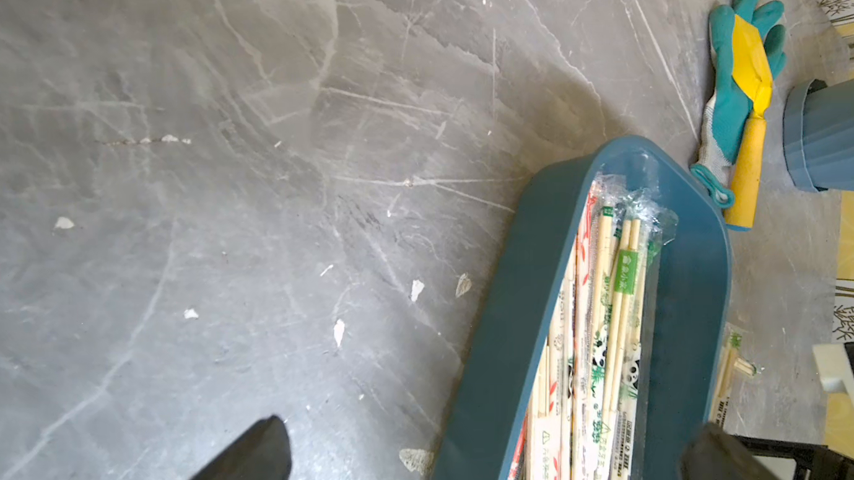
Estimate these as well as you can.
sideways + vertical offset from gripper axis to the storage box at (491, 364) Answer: Move the gripper 0.8 cm to the right and 7.1 cm down.
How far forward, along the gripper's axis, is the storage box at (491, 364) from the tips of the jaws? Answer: Looks like 9.2 cm.
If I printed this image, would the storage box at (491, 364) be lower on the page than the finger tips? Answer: No.
